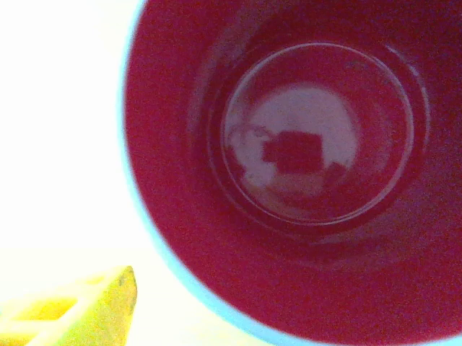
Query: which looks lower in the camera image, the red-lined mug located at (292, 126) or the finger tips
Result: The finger tips.
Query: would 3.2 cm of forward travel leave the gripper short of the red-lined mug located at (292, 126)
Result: Yep.
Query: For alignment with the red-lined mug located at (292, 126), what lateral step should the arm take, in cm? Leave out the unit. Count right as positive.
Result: +2.6
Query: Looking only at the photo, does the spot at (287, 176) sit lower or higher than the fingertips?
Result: Higher.
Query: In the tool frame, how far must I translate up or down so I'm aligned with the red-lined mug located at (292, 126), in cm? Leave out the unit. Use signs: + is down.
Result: -3.8
